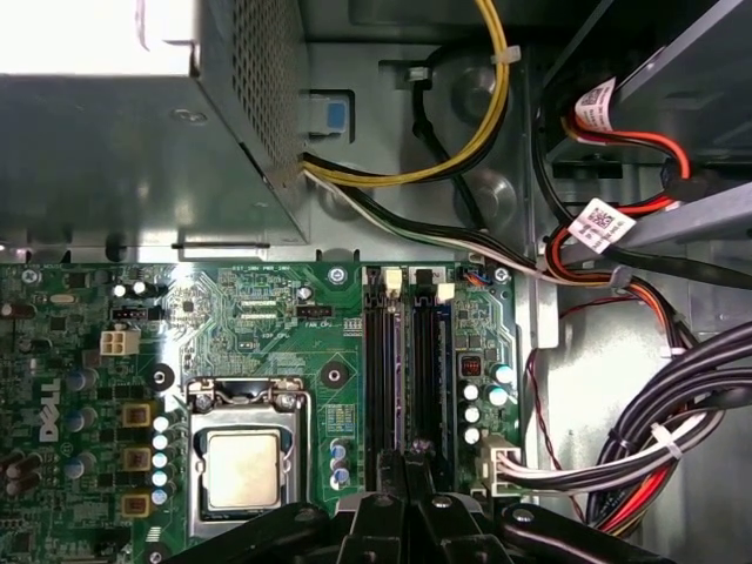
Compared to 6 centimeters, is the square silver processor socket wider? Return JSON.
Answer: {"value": false}
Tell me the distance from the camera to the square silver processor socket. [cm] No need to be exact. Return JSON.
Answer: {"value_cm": 19}
